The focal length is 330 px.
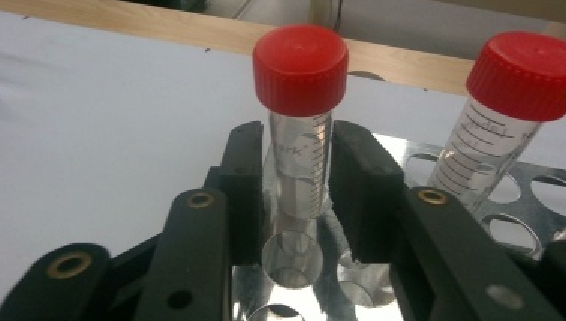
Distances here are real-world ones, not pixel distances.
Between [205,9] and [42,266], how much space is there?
6.446ft

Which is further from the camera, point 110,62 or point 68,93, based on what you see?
point 110,62

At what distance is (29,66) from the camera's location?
0.271 m

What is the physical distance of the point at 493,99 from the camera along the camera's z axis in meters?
0.072

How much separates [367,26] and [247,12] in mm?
668

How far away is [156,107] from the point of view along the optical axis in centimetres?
24.7

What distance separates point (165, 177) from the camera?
0.677ft

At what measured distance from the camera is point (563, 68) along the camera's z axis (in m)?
0.066

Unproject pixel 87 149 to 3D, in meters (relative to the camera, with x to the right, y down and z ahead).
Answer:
(-0.133, -0.008, 0.217)

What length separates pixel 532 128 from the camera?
0.240 feet

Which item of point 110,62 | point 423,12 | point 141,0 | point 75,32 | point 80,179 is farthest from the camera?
point 423,12

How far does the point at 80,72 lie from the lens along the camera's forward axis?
10.61 inches

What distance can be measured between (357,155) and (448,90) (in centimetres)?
28.4

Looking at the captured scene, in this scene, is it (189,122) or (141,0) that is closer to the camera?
(189,122)

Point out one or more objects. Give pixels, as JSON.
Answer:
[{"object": "red-capped clear graduated tube", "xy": [300, 123]}]

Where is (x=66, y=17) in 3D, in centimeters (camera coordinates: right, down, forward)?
(-25.3, -16.7, 36.7)

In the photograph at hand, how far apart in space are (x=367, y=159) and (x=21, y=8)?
48.2 centimetres

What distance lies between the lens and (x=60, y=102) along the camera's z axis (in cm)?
24.4
